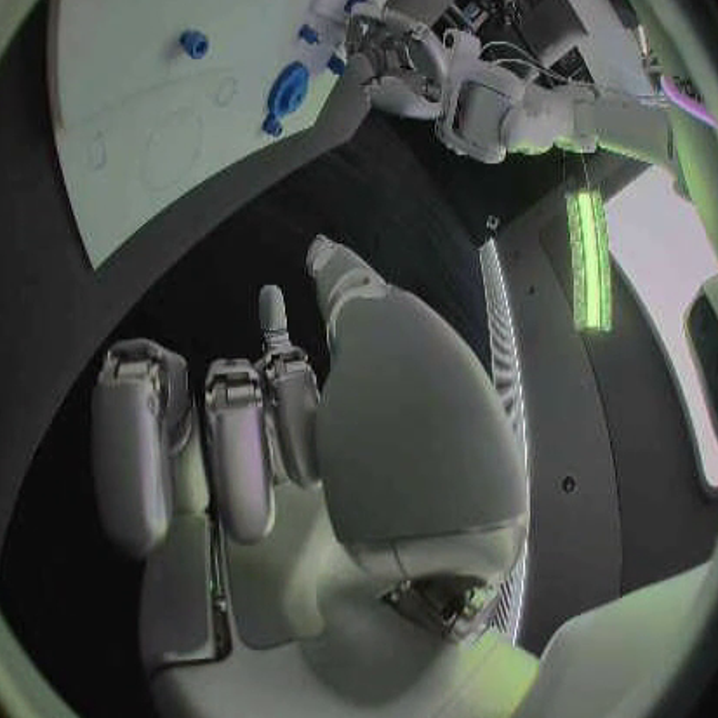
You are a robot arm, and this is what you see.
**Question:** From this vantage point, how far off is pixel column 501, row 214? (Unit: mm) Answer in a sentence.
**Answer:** From the lens, pixel column 501, row 214 is about 2433 mm away.

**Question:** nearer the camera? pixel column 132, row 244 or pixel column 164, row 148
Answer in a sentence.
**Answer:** Between pixel column 164, row 148 and pixel column 132, row 244, the nearer to the camera turns out to be pixel column 164, row 148.

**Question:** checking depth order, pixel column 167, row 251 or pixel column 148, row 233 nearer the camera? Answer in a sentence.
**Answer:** Between pixel column 167, row 251 and pixel column 148, row 233, the one that comes first in depth is pixel column 148, row 233.

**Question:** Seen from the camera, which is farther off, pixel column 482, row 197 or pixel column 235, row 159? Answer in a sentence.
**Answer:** Looking at pixel column 482, row 197 and pixel column 235, row 159, the one further back is pixel column 482, row 197.

